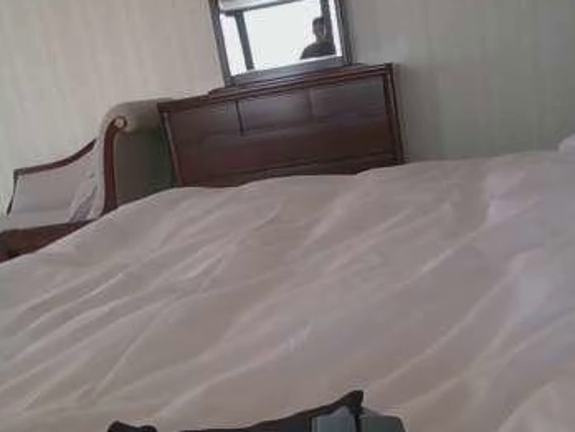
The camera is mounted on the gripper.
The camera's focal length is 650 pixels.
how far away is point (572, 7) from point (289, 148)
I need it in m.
Looks like 1.581 m.
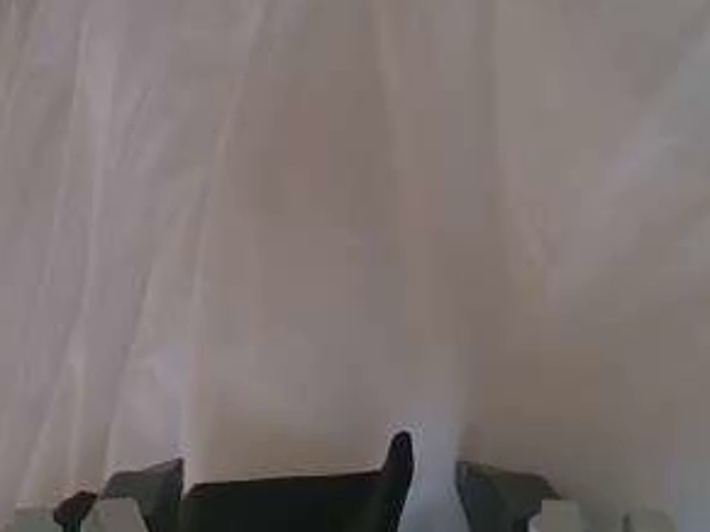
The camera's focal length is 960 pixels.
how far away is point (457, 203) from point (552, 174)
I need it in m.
Looks like 0.028 m.
